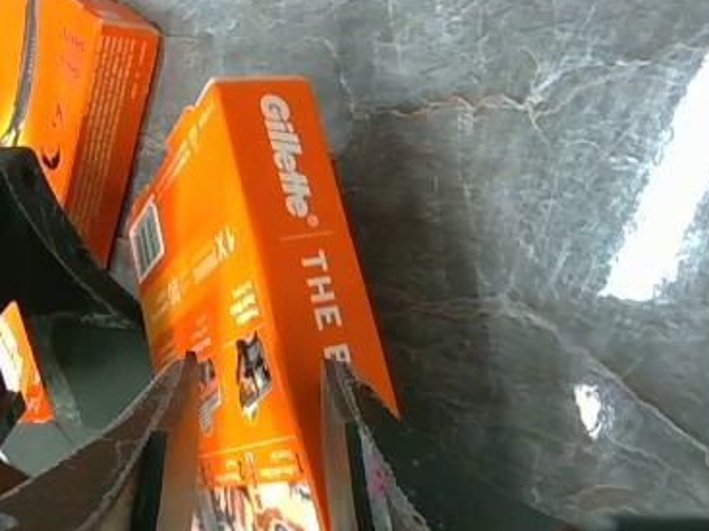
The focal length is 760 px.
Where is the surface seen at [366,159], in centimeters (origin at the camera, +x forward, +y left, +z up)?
(20.1, -0.3, 2.8)

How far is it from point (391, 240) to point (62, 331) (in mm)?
118

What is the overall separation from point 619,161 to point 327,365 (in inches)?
2.82

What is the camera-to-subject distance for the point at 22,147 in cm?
23.2

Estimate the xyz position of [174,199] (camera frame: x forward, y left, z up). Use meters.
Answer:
(0.196, 0.047, 0.017)

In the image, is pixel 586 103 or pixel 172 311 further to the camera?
pixel 172 311

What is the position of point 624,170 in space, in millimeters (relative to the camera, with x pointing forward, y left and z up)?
(156, -53, 19)

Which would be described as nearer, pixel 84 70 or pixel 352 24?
pixel 352 24

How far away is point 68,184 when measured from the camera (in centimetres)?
27.2

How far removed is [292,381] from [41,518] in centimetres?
8.4

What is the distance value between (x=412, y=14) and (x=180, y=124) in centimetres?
6.3

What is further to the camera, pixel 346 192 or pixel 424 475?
pixel 346 192

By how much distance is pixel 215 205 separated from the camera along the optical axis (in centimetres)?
17.3

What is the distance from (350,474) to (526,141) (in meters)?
0.100

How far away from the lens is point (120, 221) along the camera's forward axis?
0.291m

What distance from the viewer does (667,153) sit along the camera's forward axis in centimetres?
15.0

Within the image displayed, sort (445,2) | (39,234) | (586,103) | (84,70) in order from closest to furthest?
(586,103) → (445,2) → (39,234) → (84,70)

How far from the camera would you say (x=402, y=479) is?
8.7 cm

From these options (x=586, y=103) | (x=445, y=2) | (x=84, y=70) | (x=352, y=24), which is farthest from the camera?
(x=84, y=70)

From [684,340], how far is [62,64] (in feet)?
0.735

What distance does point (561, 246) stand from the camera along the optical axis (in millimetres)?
166

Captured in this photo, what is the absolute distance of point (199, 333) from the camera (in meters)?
0.190

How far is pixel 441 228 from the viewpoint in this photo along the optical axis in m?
0.187
